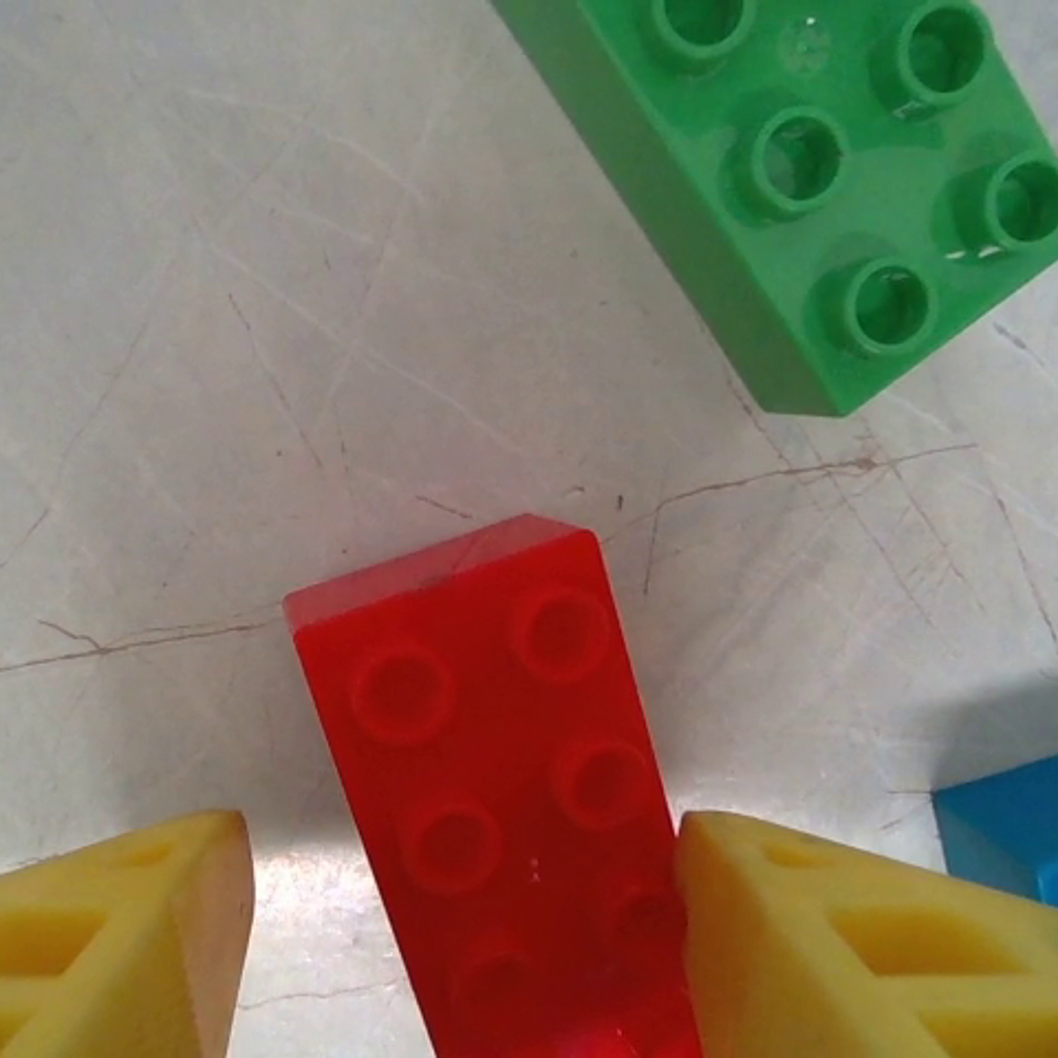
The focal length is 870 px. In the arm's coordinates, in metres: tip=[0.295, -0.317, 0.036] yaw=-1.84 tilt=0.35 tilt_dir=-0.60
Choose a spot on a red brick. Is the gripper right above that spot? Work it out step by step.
Red brick: at (505, 816)
Where the gripper would land: (464, 859)
Offset right in the image: about 0.003 m
Offset up in the image: about 0.009 m
Image right, in the arm's axes = (cos(yaw), sin(yaw)) = (cos(-1.84), sin(-1.84)) = (-0.266, -0.964)
Image up, in the arm's axes = (-sin(yaw), cos(yaw)) = (0.964, -0.266)
Move = offset right * image right + offset up * image up = 0.003 * (-0.266, -0.964) + 0.009 * (0.964, -0.266) = (0.008, -0.005) m
New position = tip + move = (0.295, -0.317) + (0.008, -0.005) = (0.303, -0.322) m
Length of the move = sqrt(0.008^2 + (-0.005)^2) = 0.009 m
Lined up (within 0.02 m)? 0.009 < 0.02, so yes
